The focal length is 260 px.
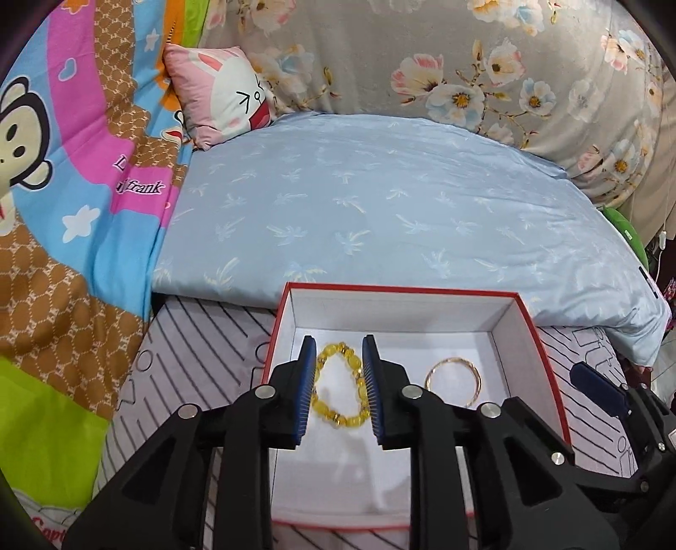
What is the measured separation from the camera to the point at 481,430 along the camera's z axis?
5.6 cm

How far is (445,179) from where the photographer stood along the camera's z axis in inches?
19.31

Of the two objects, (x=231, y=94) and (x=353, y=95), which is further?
(x=353, y=95)

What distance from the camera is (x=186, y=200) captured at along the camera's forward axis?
1.213 ft

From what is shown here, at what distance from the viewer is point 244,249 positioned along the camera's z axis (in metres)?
0.29

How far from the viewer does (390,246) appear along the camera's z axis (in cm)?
30.8

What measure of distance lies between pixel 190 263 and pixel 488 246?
0.39m

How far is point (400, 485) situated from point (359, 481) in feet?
0.11

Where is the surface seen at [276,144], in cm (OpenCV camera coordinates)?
(-15.4, -32.1, 57.5)

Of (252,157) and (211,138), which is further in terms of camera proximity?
(211,138)

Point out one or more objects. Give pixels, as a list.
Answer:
- yellow beaded bracelet (339, 392)

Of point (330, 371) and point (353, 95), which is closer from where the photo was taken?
point (330, 371)

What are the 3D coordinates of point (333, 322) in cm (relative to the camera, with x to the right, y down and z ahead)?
(-0.4, 4.6, 25.1)

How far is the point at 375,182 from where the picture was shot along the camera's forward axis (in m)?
0.44

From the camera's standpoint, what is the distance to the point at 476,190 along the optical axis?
0.47 meters

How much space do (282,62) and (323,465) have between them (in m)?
1.03

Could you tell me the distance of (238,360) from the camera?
22.7cm

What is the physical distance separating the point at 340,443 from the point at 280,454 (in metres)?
0.05
